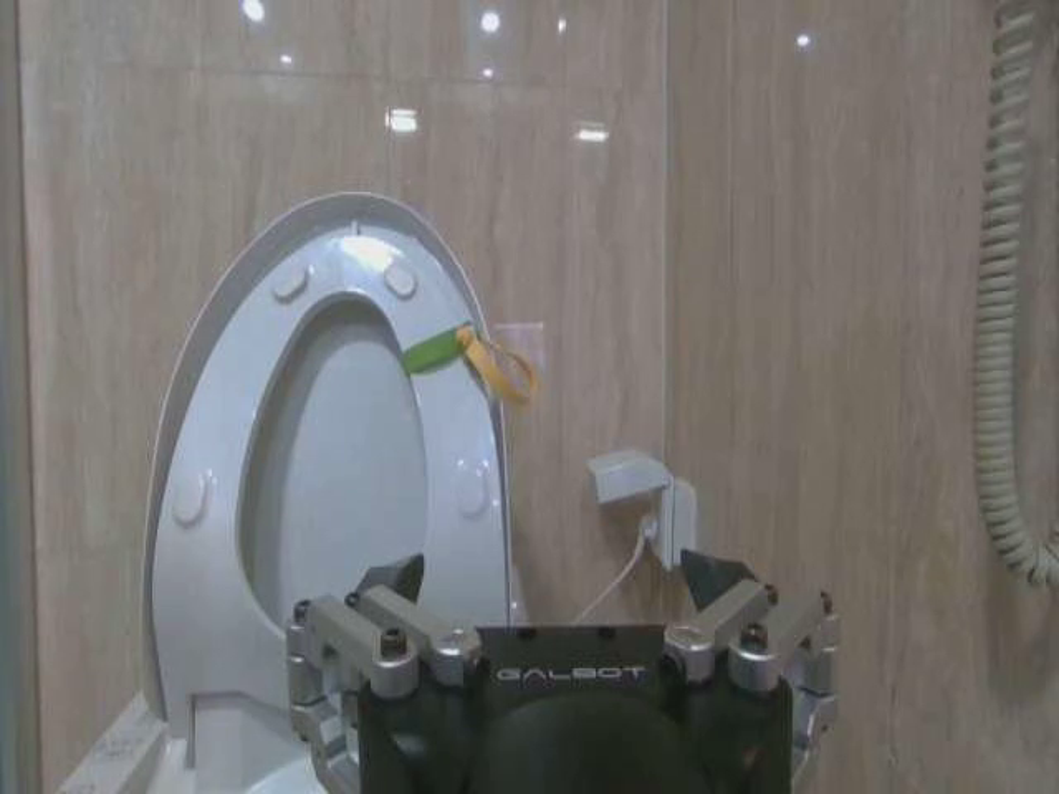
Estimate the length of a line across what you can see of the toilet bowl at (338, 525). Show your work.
Actual size ≈ 38.0 cm
Endpoints: (152, 476), (509, 571)
Apparent size = sqrt((509 - 152)^2 + (571 - 476)^2) = 369 px
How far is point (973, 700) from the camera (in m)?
0.36
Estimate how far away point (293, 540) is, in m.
0.62
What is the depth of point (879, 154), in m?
0.45
